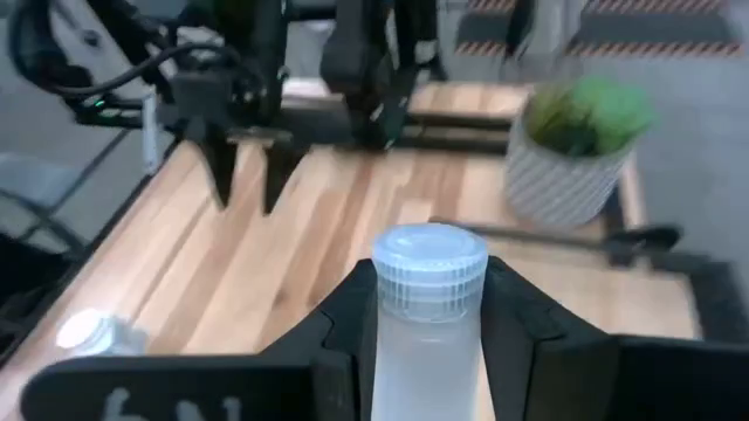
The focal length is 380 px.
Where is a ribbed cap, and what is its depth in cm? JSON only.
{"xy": [430, 256], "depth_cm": 9.2}
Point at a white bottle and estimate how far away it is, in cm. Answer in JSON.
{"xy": [95, 335], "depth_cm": 41.3}
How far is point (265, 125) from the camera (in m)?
0.347
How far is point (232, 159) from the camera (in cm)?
39.3
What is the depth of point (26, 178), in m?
0.962
